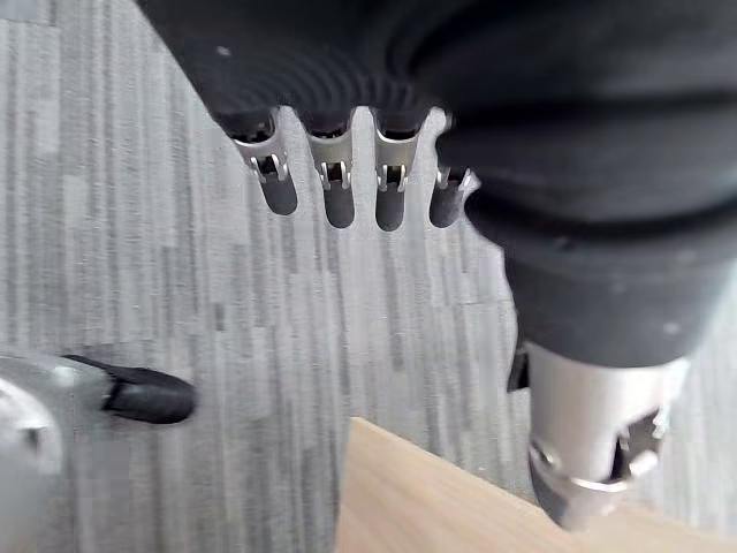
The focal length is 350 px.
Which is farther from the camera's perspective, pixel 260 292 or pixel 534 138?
pixel 260 292

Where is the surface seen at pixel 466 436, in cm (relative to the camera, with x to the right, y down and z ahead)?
(20.3, 34.1, 80.3)

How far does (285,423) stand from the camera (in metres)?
0.599

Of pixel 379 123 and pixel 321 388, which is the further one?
pixel 321 388

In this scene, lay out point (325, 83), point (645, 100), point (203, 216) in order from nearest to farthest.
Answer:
point (645, 100) < point (325, 83) < point (203, 216)

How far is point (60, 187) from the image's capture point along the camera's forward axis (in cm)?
47.7

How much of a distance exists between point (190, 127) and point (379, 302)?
1.460 feet

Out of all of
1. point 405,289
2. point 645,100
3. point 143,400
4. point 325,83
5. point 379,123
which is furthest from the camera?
point 405,289

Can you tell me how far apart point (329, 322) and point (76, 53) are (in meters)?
0.553

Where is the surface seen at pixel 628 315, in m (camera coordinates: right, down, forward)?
(0.033, 0.004, 0.046)

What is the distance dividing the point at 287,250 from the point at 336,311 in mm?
146

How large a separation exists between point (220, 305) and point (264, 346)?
0.319 feet

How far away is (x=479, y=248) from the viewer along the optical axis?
2.876 feet

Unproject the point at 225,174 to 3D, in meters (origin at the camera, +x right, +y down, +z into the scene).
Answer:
(-0.256, -0.188, 0.582)

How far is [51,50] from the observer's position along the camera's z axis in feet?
1.584

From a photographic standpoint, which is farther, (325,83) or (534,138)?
(325,83)

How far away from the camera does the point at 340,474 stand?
0.640 metres

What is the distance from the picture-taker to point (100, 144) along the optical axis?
0.504 meters

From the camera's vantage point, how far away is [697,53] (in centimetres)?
3.3

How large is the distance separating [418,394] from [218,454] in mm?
391

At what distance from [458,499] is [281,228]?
488 mm

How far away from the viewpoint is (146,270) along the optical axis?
20.38 inches

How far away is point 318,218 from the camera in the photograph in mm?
660
